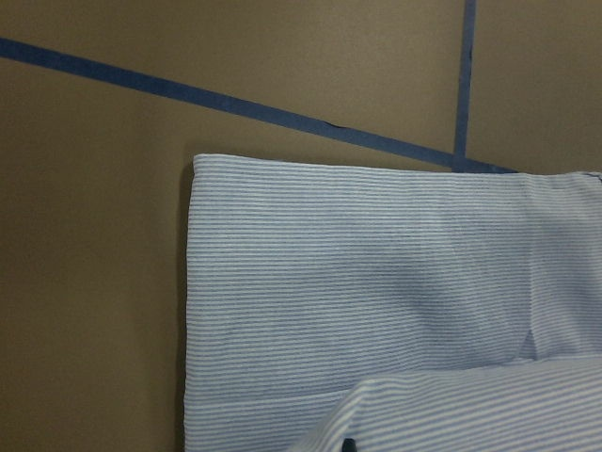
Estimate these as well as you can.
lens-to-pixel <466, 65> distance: 315 millimeters
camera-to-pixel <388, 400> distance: 213 millimeters
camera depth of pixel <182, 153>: 247 millimeters
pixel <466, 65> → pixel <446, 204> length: 108 millimeters
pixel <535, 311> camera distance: 309 millimeters
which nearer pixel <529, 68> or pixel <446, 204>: pixel <446, 204>
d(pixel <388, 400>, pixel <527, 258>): 166 millimeters
